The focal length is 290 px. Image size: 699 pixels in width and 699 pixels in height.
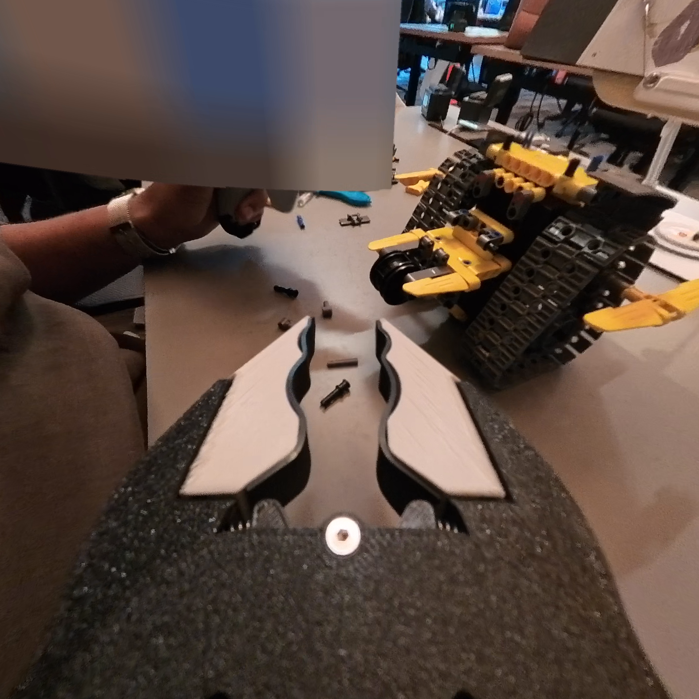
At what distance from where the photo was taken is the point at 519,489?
64 mm

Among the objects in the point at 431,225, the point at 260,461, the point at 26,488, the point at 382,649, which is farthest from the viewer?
the point at 431,225

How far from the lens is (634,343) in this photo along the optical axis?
0.249 m

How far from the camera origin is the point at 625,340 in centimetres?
25.1

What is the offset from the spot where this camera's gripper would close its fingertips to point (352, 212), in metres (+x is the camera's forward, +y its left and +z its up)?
(0.230, -0.004, 0.165)

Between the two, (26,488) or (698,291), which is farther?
(698,291)

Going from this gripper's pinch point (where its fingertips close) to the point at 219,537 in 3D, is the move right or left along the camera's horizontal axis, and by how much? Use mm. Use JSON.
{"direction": "left", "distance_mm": 23}

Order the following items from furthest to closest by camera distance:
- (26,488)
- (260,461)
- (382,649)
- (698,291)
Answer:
(698,291) → (26,488) → (260,461) → (382,649)

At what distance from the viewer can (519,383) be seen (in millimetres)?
218

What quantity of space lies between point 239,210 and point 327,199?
0.593ft

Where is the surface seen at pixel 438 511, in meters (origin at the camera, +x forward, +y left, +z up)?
(0.064, -0.020, -0.036)

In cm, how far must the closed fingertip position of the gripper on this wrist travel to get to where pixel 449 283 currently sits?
6.7

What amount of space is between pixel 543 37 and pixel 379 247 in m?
0.386

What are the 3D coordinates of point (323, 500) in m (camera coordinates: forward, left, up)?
(0.163, 0.014, -0.084)

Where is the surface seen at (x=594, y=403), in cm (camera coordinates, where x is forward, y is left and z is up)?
(21.0, -17.5, -3.8)

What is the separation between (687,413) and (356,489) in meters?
0.241

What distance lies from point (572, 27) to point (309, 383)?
0.494 metres

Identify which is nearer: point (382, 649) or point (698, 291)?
point (382, 649)

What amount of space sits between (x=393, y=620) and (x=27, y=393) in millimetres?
202

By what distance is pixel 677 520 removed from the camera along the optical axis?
0.535ft

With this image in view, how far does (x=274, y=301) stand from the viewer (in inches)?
10.48

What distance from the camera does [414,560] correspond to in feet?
0.160

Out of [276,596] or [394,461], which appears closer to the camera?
[276,596]

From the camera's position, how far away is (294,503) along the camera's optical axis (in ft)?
0.530

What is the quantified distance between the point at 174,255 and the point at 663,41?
0.504 m

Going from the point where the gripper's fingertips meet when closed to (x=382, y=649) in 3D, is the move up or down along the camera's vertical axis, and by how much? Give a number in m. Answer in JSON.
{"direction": "down", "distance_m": 0.055}

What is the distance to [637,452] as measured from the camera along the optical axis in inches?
7.38
